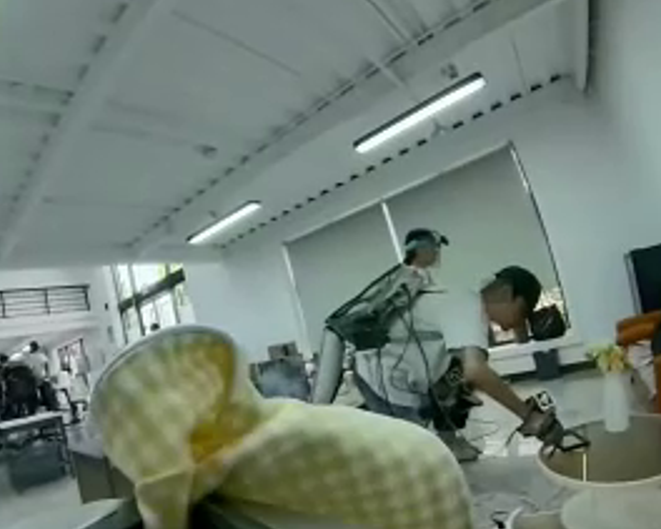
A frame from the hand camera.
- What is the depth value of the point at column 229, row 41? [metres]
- Around 2.209 m
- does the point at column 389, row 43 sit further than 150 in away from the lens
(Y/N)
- N
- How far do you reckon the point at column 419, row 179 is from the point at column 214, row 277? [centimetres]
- Around 304.5 cm
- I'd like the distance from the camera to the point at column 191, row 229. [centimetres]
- Around 438.0 cm
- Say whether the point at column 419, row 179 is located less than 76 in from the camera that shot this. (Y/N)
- N
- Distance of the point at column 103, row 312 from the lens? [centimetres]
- Around 444.9 cm
